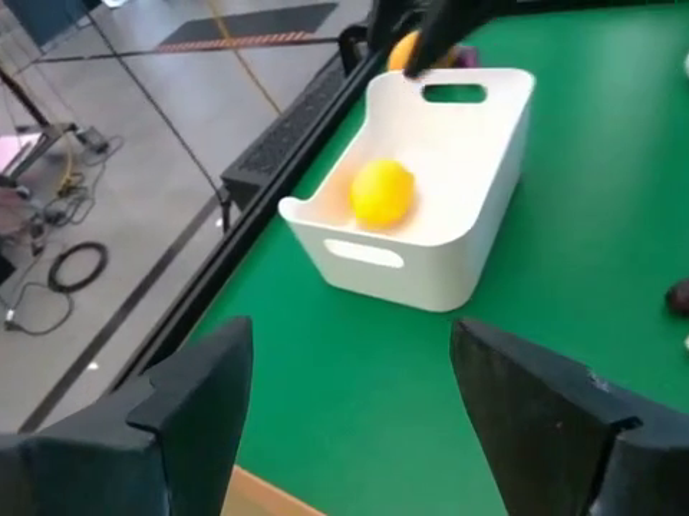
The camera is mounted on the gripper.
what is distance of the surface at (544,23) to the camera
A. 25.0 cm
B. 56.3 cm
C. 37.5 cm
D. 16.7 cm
B.
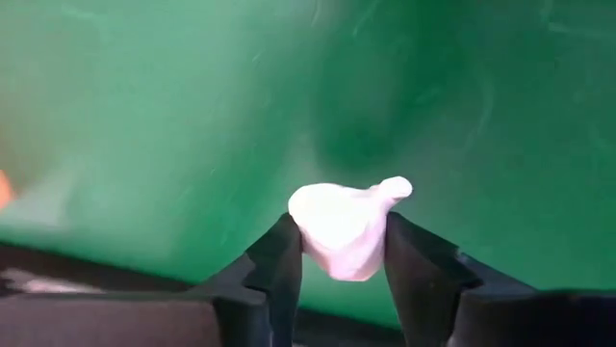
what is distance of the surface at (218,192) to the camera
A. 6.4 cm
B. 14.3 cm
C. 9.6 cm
B.
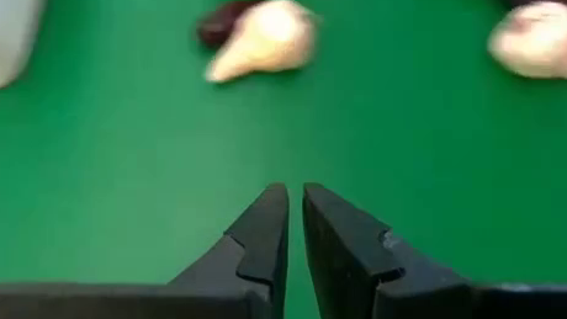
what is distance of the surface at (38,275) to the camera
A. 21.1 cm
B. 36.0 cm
A.
